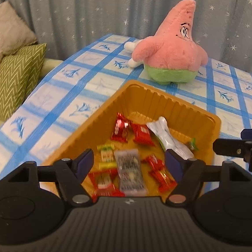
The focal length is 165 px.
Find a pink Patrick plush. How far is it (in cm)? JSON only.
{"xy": [171, 47], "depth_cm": 36.5}
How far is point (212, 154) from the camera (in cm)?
23.7
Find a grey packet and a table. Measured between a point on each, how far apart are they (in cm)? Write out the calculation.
Grey packet: at (130, 170), depth ≈ 25.3 cm
Table: at (67, 95), depth ≈ 39.9 cm
Offset across the image ≈ 20.9 cm
Depth offset = 39.9 - 25.3 = 14.6 cm
Total distance = √(offset across the image² + depth offset²) = √(20.9² + 14.6²) = 25.5 cm
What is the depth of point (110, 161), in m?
0.275
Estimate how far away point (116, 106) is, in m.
0.317
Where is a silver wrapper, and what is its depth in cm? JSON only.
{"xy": [167, 137], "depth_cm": 30.3}
